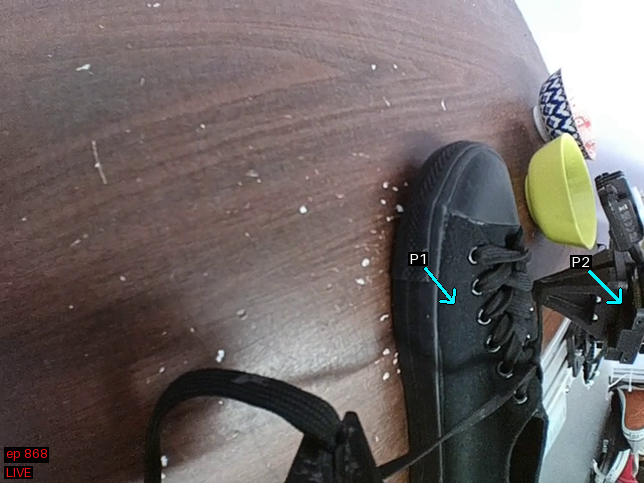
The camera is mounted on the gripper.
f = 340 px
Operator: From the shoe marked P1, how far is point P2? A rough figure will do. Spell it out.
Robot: seventeen centimetres
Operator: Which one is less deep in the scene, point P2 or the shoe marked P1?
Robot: the shoe marked P1
